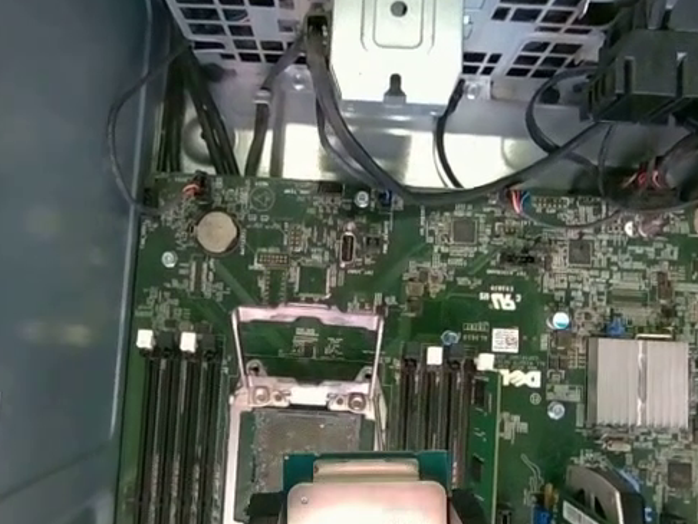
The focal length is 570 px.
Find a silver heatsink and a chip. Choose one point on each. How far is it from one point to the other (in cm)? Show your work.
Silver heatsink: at (638, 378), depth ≈ 26.7 cm
Chip: at (466, 227), depth ≈ 28.5 cm
Difference across the image ≈ 10.6 cm
Depth difference = 28.5 − 26.7 = 1.8 cm
Total distance = √(difference across the image² + depth difference²) = √(10.6² + 1.8²) = 10.8 cm
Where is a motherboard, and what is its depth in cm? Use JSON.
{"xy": [589, 313], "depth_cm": 28.1}
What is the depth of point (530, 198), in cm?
28.5
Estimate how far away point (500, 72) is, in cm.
29.3
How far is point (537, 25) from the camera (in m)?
0.246
